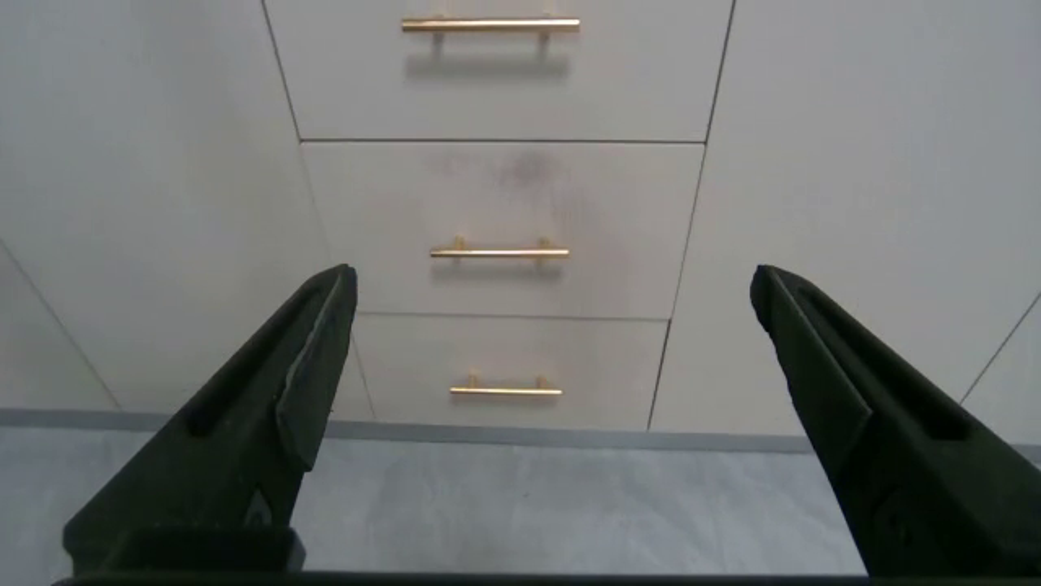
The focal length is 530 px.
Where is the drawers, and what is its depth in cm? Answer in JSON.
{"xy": [505, 212], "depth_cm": 58.0}
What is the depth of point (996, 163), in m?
0.522
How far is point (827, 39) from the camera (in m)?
0.459
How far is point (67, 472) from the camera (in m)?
0.858
